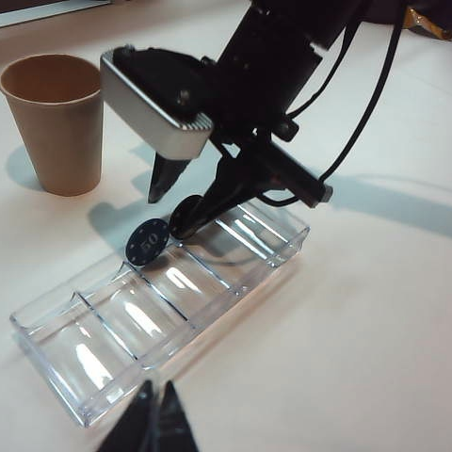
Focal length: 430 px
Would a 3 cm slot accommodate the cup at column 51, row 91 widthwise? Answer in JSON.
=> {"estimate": false}
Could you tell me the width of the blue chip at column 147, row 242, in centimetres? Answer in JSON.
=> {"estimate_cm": 4}
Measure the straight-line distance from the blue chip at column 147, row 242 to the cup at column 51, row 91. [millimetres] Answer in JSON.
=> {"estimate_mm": 154}
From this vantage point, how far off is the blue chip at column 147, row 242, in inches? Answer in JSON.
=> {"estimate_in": 12}
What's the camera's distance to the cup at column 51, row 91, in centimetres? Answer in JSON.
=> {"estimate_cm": 35}
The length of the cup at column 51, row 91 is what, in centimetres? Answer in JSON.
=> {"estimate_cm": 11}
